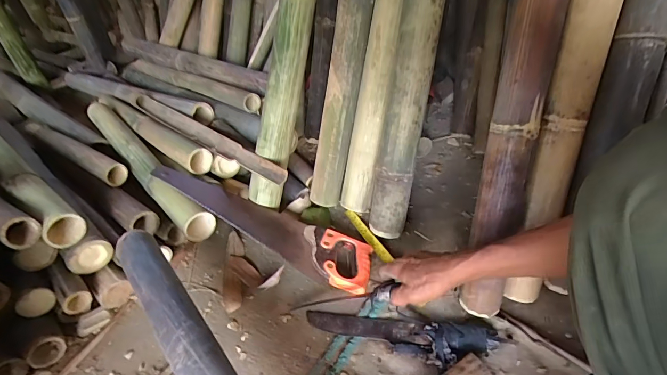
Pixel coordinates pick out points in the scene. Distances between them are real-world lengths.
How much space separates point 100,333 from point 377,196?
57.0 cm

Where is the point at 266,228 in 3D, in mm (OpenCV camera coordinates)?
(-132, 82, 731)

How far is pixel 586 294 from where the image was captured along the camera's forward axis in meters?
0.28

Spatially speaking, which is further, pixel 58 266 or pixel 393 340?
pixel 58 266

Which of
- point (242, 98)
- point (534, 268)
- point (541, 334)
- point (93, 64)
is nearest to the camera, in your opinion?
point (534, 268)

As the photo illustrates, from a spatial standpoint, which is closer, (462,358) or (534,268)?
(534,268)

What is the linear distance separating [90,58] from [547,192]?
1.77 metres

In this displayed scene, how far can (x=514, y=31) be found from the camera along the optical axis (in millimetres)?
537

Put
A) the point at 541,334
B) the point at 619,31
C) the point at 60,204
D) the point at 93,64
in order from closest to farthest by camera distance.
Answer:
the point at 619,31 < the point at 541,334 < the point at 60,204 < the point at 93,64

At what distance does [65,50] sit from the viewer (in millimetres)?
1944

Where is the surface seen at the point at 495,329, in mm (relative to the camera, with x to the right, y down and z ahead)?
(261, 229, 595)

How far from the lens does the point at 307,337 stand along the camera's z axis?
632 millimetres

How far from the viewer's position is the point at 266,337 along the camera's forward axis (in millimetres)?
640

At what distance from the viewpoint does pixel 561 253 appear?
1.431 ft

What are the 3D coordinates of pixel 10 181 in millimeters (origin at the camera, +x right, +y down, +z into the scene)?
(-622, -11, 711)

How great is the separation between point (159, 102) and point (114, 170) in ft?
0.99

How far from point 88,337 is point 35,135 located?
0.64 metres

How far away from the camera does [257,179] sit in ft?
2.52

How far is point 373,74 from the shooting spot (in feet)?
2.35

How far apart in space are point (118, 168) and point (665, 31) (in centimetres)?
99.4

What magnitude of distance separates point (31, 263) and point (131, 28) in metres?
1.48

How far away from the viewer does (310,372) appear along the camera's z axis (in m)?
0.58

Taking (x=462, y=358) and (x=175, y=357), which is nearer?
(x=175, y=357)
